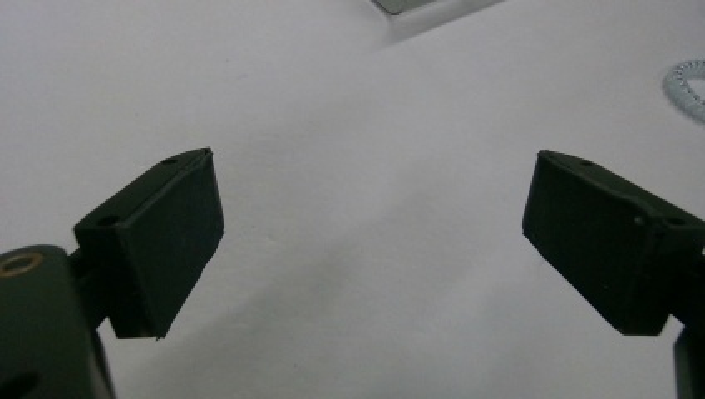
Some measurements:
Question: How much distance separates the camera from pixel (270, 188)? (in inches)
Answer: 6.4 inches

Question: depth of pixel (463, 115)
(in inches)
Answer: 7.6 inches

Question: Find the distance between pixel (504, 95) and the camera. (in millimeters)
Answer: 202 millimeters

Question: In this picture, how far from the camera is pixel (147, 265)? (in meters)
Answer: 0.067 meters

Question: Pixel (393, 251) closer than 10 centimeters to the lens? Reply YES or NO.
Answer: NO

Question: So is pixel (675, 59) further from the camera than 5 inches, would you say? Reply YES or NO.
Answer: YES

